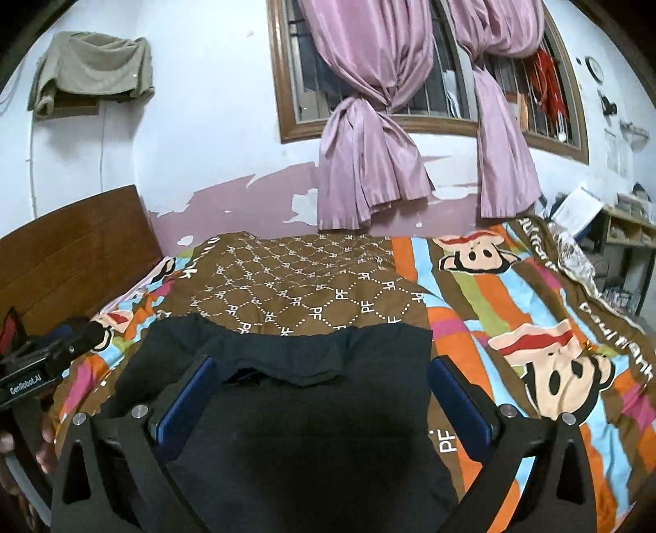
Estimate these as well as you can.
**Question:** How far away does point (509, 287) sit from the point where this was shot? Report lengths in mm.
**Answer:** It's roughly 613 mm from the lens.

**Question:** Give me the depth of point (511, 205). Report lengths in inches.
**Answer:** It's roughly 33.9 in from the lens.

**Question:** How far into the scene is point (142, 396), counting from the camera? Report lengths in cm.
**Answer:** It's roughly 29.8 cm from the lens.

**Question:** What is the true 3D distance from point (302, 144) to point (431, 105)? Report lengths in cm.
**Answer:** roughly 63.4 cm

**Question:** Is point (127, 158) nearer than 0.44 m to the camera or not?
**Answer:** no

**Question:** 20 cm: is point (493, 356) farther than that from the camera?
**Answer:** yes

